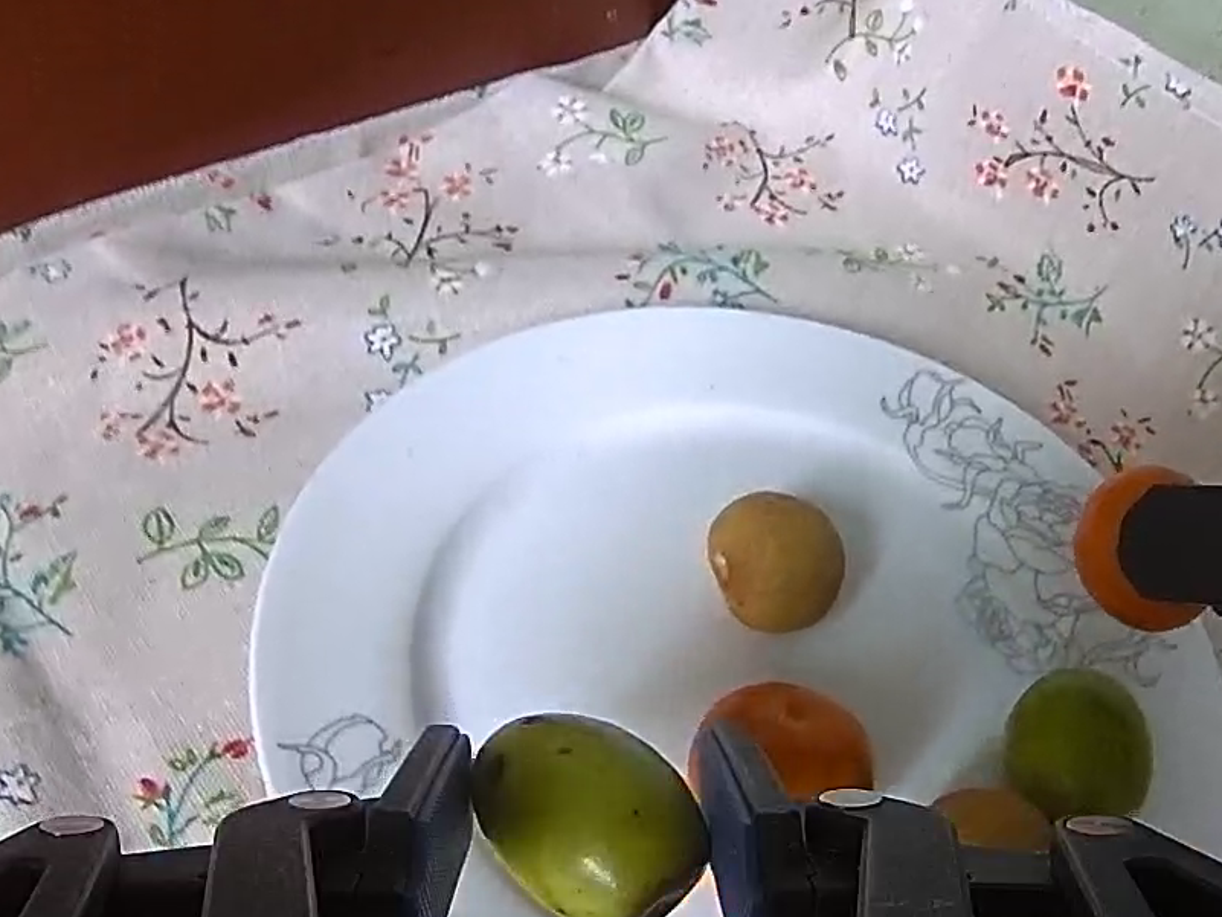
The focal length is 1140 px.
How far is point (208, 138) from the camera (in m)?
0.31
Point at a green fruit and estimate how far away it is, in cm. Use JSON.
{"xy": [588, 818], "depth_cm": 14.1}
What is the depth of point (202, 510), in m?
0.24
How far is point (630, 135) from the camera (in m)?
0.35
